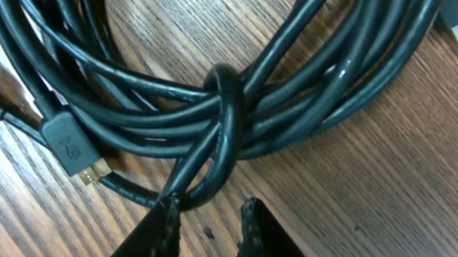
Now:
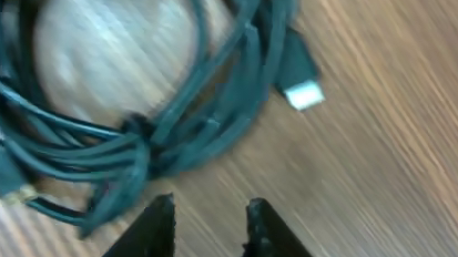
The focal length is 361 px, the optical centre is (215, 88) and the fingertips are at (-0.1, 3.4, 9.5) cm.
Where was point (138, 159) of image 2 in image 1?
[223, 126]
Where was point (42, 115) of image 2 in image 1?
[110, 74]
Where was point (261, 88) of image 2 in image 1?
[416, 10]
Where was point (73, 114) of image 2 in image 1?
[152, 73]
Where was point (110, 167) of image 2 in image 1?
[193, 138]
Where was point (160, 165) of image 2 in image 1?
[260, 136]
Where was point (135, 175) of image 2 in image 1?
[219, 148]
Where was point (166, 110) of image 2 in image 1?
[266, 52]
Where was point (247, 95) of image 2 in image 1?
[395, 27]
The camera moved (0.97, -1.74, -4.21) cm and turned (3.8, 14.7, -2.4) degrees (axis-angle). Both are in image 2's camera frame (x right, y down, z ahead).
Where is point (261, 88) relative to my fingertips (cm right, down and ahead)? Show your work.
In image 1: (416, 10)
Lens distortion: small
Without the rotation = (416, 10) rotated by (-3.8, -14.7, 2.4) degrees = (309, 47)
Disparity in x = 309 − 261 = 48 px
Pixels from centre = 309 − 215 = 94 px
Depth = (focal length × move right − pixels from centre × move ahead) ÷ disparity = (361 × 0.97 − 94 × (-4.21)) ÷ 48 = (350.17 − (-395.74)) ÷ 48 = 745.91 ÷ 48 = 15.5 cm
Right of the camera = (x − centre x) × depth ÷ focal length = (261 − 215) × 15.5 ÷ 361 = 2.0 cm
Down from the camera = (y − centre y) × depth ÷ focal length = (88 − 88) × 15.5 ÷ 361 = 0.0 cm
Offset = (right, down, depth) − fingertips = (2.0, 0.0, 15.5) − (-0.1, 3.4, 9.5) = (2.1, -3.4, 6.0) cm
Between the fingers? no
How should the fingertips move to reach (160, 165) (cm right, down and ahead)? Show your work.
In image 1: (260, 136)
Lens distortion: small
Without the rotation = (260, 136) rotated by (-3.8, -14.7, 2.4) degrees = (164, 161)
Disparity in x = 164 − 160 = 4 px, too small to triangulate
Estimated depth ≈ 15.2 cm
Right of the camera = (x − centre x) × depth ÷ focal length = (160 − 215) × 15.2 ÷ 361 = -2.3 cm
Down from the camera = (y − centre y) × depth ÷ focal length = (165 − 88) × 15.2 ÷ 361 = 3.2 cm
Offset = (right, down, depth) − fingertips = (-2.3, 3.2, 15.2) − (-0.1, 3.4, 9.5) = (-2.2, -0.2, 5.7) cm
Between the fingers? no
